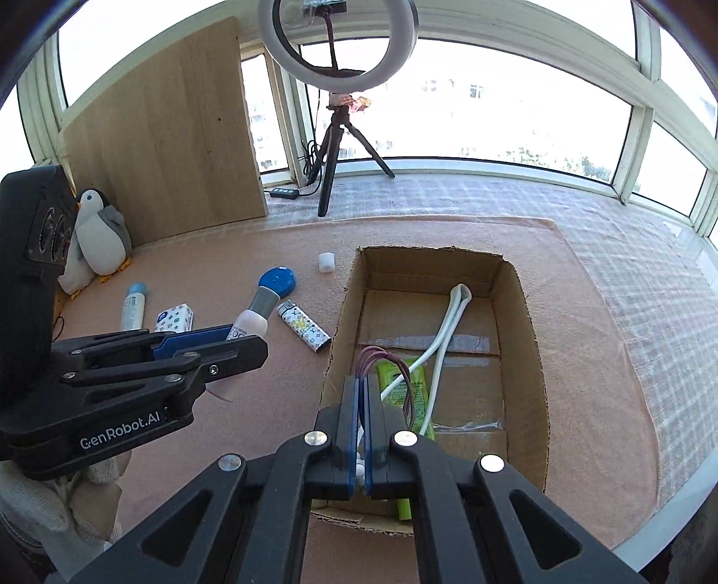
From the lens, the wooden board seen at x=171, y=135 is about 0.352 m away.
The distance of the open cardboard box seen at x=522, y=314 from the wooden board seen at x=171, y=135 is about 0.625 m.
In this image, the depth of the blue cap seen at x=137, y=288 is roughly 0.363 m.
The camera sees the open cardboard box seen at x=522, y=314 at a depth of 0.231 m.
Looking through the camera, the pink mat seen at x=224, y=269 is about 0.399 m away.
Checking pixel x=514, y=338 against pixel x=583, y=317, the one with less depth is pixel x=514, y=338.
The depth at pixel x=569, y=468 is 0.181 m.
In this image, the depth of pixel x=317, y=173 is roughly 0.508 m.
